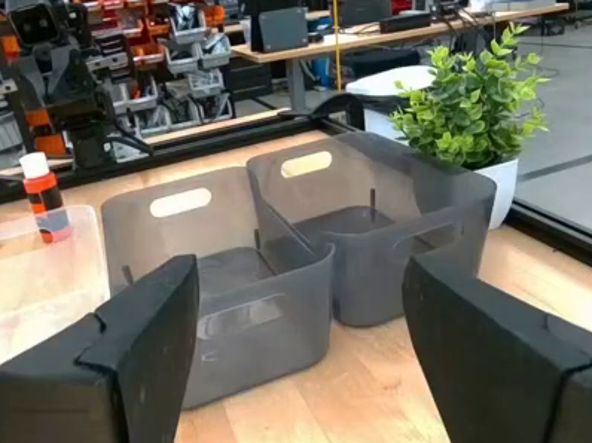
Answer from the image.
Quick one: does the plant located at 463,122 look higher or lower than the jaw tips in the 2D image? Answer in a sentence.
In the 2D image, the plant located at 463,122 appears higher than the jaw tips.

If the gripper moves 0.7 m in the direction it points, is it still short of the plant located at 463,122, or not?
no

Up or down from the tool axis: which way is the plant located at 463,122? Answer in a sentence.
To aim directly at the plant located at 463,122, the end effector must shift, in its own frame, down.

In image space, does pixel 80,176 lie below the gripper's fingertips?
No.

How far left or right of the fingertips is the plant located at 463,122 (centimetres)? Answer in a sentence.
The side-to-side move that centers the gripper on the plant located at 463,122 is 16.0 cm to the right.

